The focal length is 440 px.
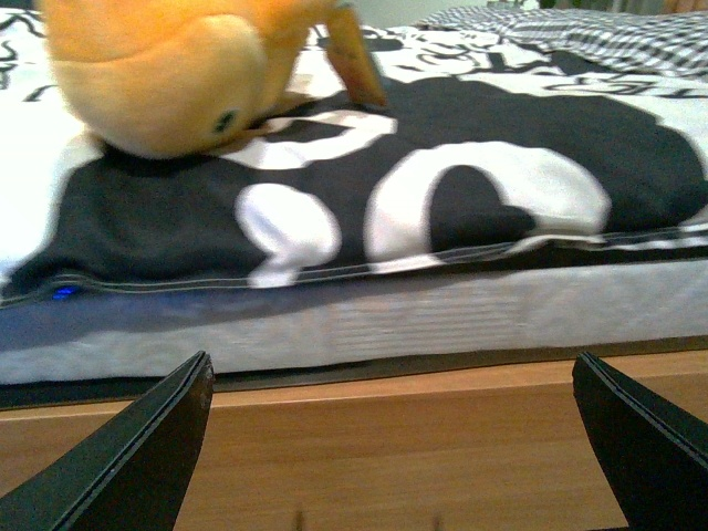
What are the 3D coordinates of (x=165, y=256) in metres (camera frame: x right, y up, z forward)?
(-0.076, 0.006, 0.176)

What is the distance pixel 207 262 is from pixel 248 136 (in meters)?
0.085

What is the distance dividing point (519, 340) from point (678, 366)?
89 mm

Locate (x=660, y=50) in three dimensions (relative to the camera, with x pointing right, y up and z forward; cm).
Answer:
(42.4, 30.5, 60.3)

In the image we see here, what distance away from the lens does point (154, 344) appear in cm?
21.2

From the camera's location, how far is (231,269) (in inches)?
7.25

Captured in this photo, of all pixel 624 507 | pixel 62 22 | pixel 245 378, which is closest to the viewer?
pixel 624 507

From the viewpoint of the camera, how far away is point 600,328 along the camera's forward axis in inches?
9.21

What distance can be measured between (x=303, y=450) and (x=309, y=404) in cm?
3.4

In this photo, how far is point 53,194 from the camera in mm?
189

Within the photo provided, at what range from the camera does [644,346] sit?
0.243 metres

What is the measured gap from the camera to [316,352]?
227 mm

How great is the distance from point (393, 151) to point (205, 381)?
156 millimetres

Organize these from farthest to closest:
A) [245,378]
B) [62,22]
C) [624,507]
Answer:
1. [245,378]
2. [62,22]
3. [624,507]

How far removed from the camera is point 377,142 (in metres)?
0.225

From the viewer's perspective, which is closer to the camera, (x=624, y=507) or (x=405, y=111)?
(x=624, y=507)

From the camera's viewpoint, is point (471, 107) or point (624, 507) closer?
point (624, 507)

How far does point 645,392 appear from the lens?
0.274ft

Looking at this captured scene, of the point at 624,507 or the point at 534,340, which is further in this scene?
the point at 534,340

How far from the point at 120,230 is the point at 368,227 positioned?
104 millimetres

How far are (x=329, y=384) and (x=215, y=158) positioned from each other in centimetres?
12.8

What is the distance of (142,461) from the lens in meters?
0.072

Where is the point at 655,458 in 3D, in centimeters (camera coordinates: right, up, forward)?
(5.2, -3.3, 7.6)
